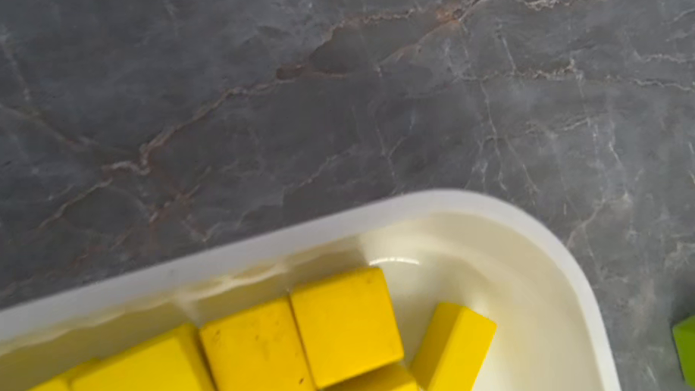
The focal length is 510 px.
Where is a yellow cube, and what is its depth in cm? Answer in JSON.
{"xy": [342, 307], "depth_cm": 16.4}
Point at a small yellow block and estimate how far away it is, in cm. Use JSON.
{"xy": [449, 361], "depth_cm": 17.4}
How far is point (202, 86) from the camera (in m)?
0.179
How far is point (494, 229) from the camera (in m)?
0.148
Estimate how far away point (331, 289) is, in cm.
16.2
